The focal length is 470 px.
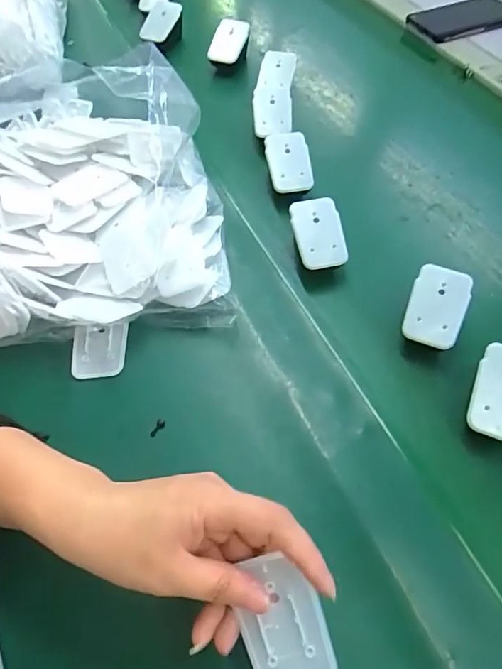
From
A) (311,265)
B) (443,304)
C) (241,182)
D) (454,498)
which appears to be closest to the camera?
(454,498)

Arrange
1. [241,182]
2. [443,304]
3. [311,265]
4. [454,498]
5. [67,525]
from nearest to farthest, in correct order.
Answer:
[67,525] → [454,498] → [443,304] → [311,265] → [241,182]

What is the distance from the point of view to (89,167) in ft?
1.568

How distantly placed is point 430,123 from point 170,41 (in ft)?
1.262

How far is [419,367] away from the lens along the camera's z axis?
0.392 metres

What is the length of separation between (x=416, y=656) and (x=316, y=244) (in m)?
0.311

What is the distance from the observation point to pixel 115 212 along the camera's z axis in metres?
0.459

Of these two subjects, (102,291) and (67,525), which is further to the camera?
(102,291)

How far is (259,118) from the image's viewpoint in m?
0.521

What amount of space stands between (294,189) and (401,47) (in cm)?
37.5

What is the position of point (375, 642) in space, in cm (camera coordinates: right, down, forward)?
(7.5, 18.6, 28.5)

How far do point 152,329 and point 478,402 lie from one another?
0.262m

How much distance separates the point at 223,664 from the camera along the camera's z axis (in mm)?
281

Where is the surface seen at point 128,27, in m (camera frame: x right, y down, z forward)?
(-0.194, -0.485, 0.750)

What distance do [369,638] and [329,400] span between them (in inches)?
6.18

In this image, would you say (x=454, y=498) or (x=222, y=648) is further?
(x=454, y=498)

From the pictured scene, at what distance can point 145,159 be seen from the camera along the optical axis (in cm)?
47.8

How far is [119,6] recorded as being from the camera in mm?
761

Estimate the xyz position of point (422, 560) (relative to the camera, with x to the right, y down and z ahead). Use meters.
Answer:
(0.113, 0.149, 0.312)

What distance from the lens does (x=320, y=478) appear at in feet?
1.118

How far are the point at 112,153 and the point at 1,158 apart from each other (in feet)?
0.350

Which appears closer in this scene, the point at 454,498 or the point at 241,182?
the point at 454,498

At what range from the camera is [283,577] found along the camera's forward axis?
0.844ft
